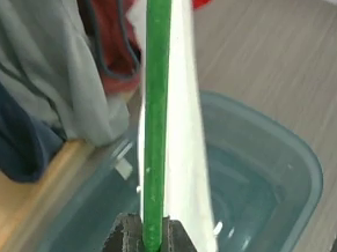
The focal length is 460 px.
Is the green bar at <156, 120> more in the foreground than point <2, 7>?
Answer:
Yes.
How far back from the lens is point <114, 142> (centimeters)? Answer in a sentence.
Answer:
From where the picture was taken, point <114, 142> is about 67.7 cm away.
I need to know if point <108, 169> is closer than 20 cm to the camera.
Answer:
No.
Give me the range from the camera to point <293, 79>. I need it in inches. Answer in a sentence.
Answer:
Point <293, 79> appears at a camera distance of 29.7 in.
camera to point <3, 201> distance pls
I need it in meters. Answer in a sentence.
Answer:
In camera coordinates, point <3, 201> has a depth of 0.628 m.
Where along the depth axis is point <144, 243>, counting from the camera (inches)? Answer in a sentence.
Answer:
The distance from the camera to point <144, 243> is 4.5 in.
